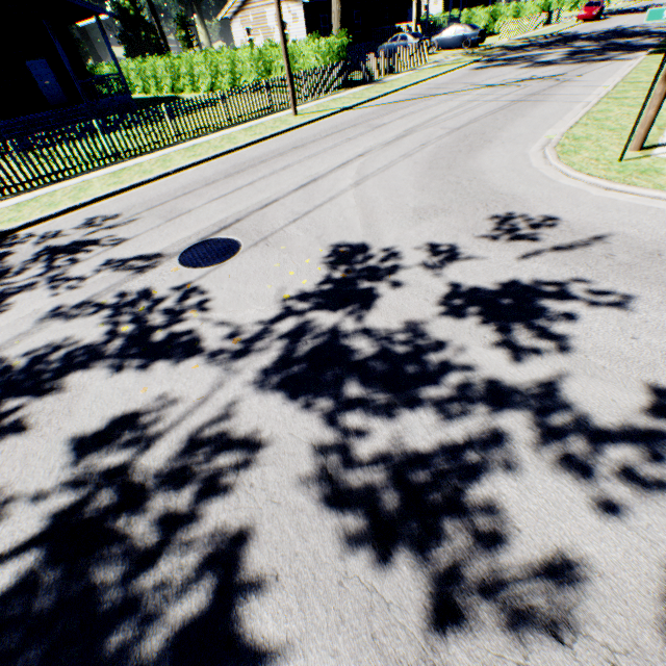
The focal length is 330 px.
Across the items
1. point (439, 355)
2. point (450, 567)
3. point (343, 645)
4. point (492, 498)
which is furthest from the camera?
point (439, 355)

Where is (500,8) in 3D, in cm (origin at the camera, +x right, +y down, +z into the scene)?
(1914, -3714, 3816)

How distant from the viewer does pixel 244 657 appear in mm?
2025

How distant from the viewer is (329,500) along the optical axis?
2.64 meters

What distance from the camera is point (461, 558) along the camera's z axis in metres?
2.28

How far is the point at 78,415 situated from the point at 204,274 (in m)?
2.72

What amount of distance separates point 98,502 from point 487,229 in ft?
20.2

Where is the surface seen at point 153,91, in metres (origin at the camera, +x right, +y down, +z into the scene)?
(-15.53, -20.93, 28.81)

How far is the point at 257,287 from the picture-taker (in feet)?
16.4

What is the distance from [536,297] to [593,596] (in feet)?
10.1

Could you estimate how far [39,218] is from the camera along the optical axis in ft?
26.7

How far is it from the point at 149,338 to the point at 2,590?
2653mm

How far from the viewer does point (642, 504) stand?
2400 millimetres

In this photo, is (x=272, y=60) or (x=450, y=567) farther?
(x=272, y=60)

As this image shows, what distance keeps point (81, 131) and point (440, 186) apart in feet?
38.2

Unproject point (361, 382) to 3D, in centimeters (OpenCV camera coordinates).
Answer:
(30, 51, 347)

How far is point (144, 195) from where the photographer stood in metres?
8.94

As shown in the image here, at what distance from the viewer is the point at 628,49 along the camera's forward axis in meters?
18.6

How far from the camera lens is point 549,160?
24.1 feet

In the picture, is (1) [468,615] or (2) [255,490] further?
(2) [255,490]

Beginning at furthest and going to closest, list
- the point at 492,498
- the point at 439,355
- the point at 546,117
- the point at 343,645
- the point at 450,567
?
the point at 546,117, the point at 439,355, the point at 492,498, the point at 450,567, the point at 343,645

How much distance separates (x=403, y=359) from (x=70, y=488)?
3353 millimetres

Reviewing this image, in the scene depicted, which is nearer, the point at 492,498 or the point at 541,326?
the point at 492,498
